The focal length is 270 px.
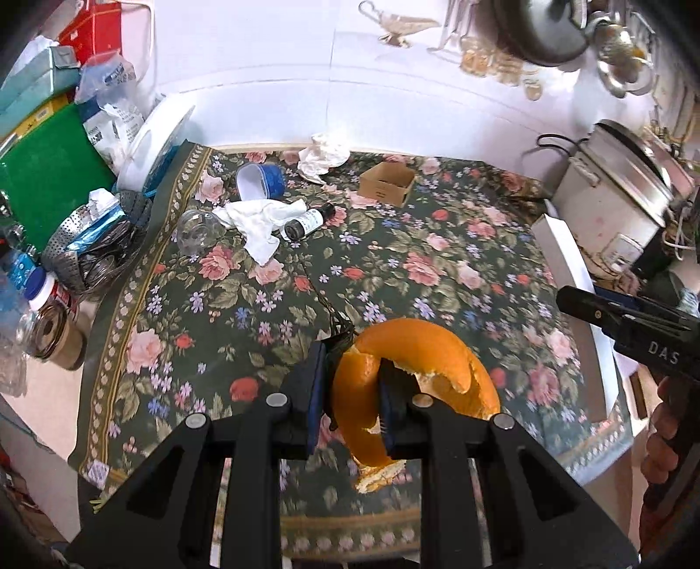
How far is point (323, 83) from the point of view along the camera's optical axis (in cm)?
35.2

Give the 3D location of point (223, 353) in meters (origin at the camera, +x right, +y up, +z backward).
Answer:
(-0.125, -0.070, -0.237)

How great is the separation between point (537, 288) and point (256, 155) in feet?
1.731

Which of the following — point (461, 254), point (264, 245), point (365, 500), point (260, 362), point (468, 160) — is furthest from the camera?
point (468, 160)

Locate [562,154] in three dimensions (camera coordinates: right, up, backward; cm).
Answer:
(47.7, 28.9, -41.3)

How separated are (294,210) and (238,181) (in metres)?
0.113

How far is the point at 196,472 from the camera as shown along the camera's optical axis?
45mm

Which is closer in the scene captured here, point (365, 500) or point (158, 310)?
point (365, 500)

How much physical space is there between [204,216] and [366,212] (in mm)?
231

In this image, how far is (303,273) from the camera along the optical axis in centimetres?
30.9

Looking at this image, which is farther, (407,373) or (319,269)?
(319,269)

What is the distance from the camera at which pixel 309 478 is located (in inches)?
7.00

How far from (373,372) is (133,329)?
292 millimetres

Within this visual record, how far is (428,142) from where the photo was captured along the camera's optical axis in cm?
43.8

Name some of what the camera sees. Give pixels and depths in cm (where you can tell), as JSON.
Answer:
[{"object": "metal basket", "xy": [96, 244]}, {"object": "clear jar", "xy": [197, 230]}, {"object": "rice cooker", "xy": [621, 192]}, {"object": "white wall", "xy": [350, 79], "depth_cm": 34.7}, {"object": "small dark bottle", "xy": [308, 221], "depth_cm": 33.0}, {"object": "floral tablecloth", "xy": [393, 272], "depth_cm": 32.6}]

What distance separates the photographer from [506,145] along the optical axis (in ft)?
1.393

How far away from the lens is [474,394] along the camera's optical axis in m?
0.090

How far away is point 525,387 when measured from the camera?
24.3 centimetres
